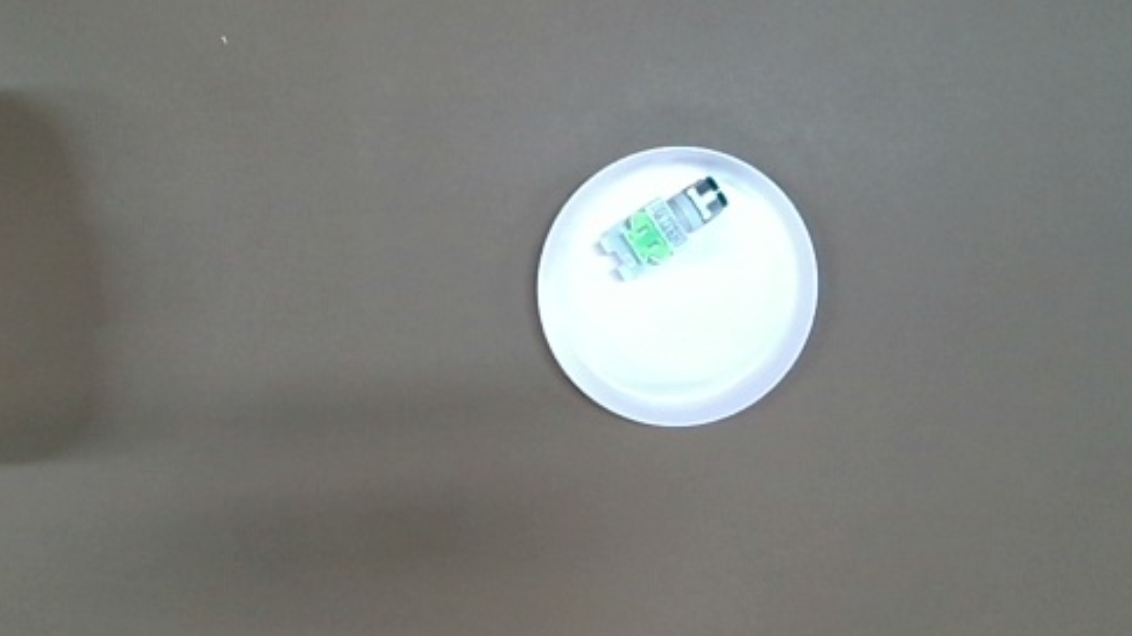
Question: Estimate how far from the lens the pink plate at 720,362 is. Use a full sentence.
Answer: The estimated depth of the pink plate at 720,362 from the camera is 61.0 centimeters.

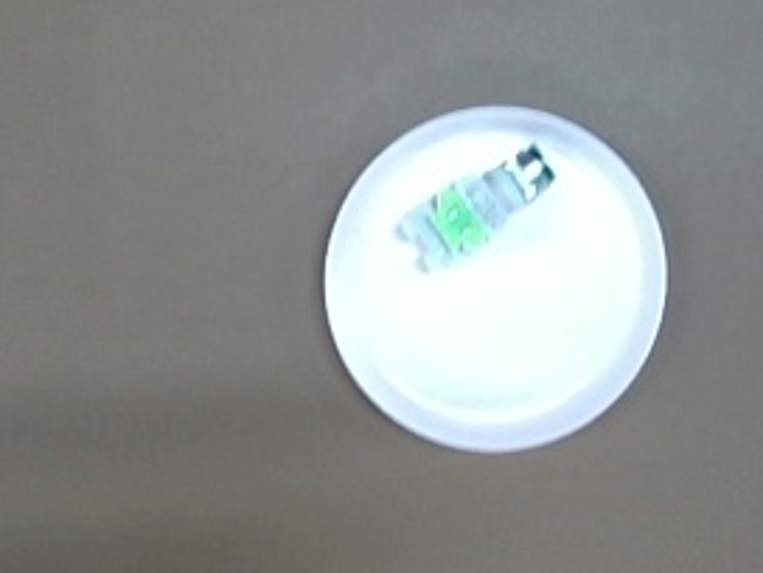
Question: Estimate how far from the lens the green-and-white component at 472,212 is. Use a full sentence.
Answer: The estimated depth of the green-and-white component at 472,212 from the camera is 57.0 centimeters.

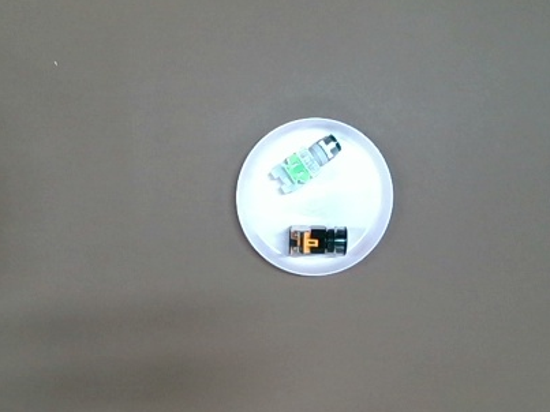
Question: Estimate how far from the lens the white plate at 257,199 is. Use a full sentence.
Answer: The estimated depth of the white plate at 257,199 from the camera is 63.1 centimeters.

